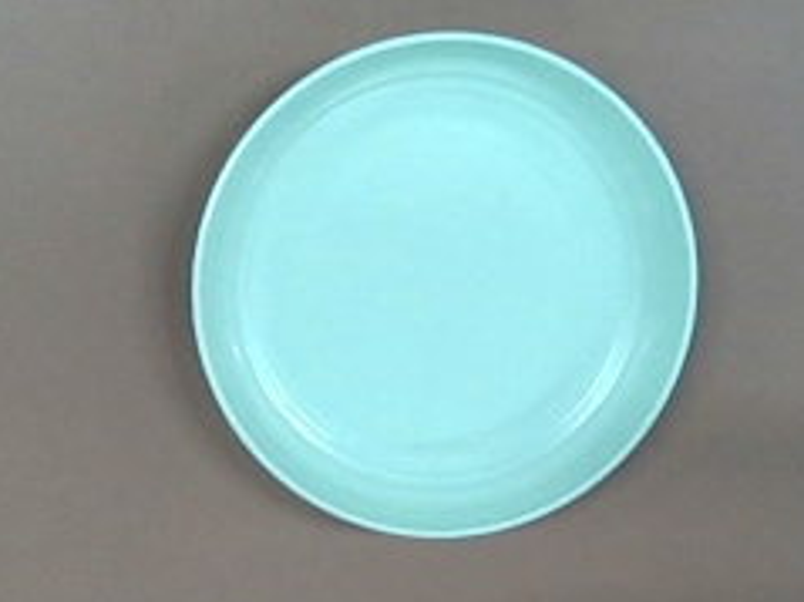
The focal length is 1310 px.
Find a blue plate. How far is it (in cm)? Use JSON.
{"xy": [445, 253], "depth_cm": 52.6}
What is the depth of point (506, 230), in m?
0.523
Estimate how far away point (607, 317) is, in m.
0.529
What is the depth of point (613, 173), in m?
0.508
